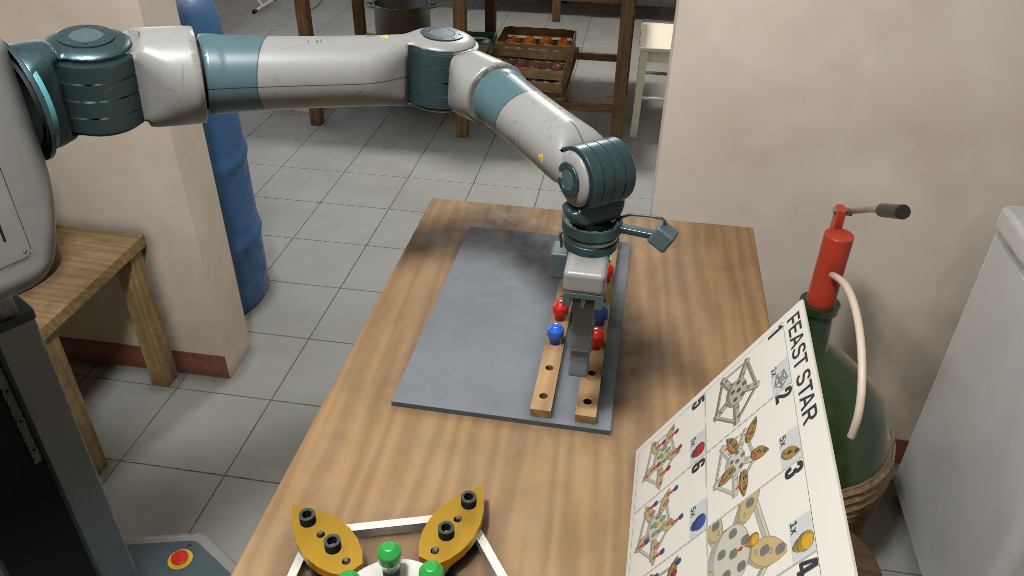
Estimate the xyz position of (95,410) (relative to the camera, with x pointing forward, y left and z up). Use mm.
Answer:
(2302, 1211, -356)

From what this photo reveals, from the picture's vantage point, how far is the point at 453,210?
5.080 ft

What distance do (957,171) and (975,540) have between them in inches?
30.16

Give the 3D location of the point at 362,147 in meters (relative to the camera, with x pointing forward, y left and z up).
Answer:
(3.835, 0.724, 0.681)

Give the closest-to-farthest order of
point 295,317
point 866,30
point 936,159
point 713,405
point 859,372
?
point 713,405 < point 859,372 < point 866,30 < point 936,159 < point 295,317

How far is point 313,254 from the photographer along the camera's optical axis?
9.921ft

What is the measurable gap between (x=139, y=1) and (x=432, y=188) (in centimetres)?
177.7

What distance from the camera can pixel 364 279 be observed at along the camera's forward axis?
288.7cm

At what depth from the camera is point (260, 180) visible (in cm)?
353.0

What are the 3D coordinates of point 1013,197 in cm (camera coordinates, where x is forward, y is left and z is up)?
(171.1, -108.4, 19.6)

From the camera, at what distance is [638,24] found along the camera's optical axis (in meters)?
5.625

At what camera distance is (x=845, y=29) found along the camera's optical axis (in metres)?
1.579

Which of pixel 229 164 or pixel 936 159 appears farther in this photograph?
pixel 229 164

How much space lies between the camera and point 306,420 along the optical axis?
2.281m

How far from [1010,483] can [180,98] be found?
5.089 ft

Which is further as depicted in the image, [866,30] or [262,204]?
[262,204]

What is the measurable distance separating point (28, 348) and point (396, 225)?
6.905 feet

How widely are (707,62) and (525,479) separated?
1057 mm

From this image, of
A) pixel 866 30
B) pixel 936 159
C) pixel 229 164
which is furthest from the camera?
pixel 229 164

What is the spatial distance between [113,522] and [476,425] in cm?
76.7

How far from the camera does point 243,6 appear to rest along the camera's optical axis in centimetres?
586.1

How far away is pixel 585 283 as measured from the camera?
88.5 cm

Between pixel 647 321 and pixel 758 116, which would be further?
pixel 758 116
